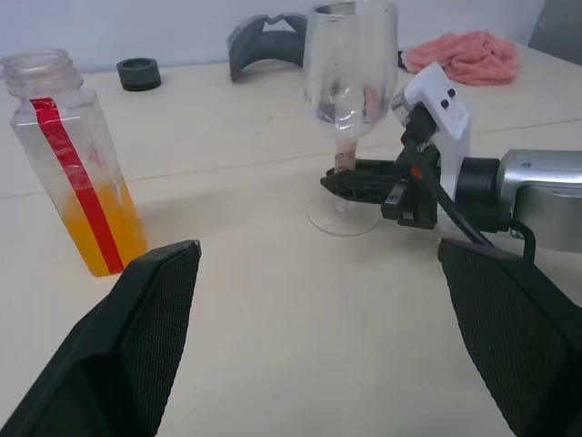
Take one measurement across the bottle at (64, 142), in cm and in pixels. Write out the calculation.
Actual size ≈ 15.7 cm
Endpoints: (33, 52), (110, 273)
Size in pixels = √((110 − 33)² + (273 − 52)²) = 234 px
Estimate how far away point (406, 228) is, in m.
0.32
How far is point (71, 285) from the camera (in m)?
0.27
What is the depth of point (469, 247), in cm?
9.1
